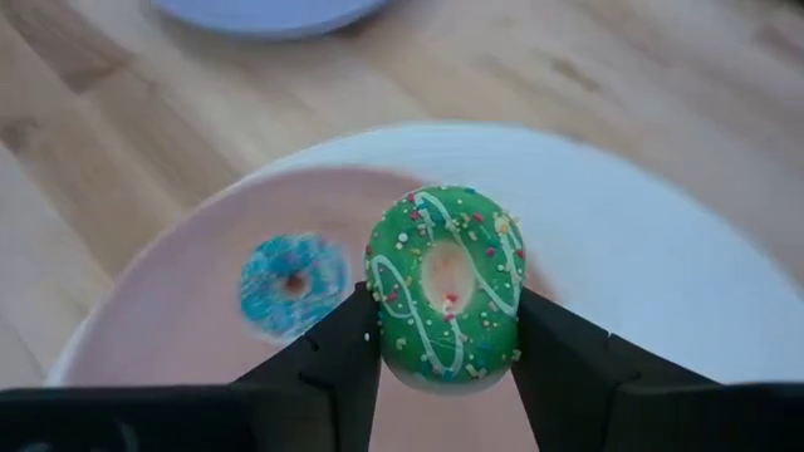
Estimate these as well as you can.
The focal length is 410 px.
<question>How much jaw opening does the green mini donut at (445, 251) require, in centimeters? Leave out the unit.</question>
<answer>3.4</answer>
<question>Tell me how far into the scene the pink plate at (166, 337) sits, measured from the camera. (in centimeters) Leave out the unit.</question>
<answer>16.9</answer>
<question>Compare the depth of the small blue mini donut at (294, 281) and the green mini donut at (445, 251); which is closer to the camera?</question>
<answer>green mini donut</answer>
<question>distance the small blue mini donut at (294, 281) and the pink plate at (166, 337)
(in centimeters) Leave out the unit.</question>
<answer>5.9</answer>
